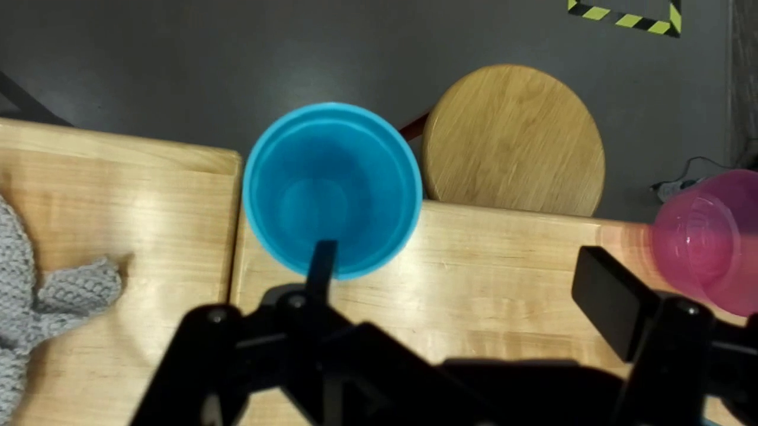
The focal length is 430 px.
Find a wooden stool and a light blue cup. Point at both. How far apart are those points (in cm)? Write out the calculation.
Wooden stool: at (511, 148), depth ≈ 72.2 cm
Light blue cup: at (333, 176), depth ≈ 28.9 cm
Offset across the image ≈ 26.4 cm
Depth offset = 72.2 − 28.9 = 43.3 cm
Total distance = √(offset across the image² + depth offset²) = √(26.4² + 43.3²) = 50.7 cm
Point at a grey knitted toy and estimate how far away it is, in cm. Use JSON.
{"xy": [80, 290], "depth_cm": 28.4}
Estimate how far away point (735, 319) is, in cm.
39.6
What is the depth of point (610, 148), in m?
1.594
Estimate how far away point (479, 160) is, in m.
0.708
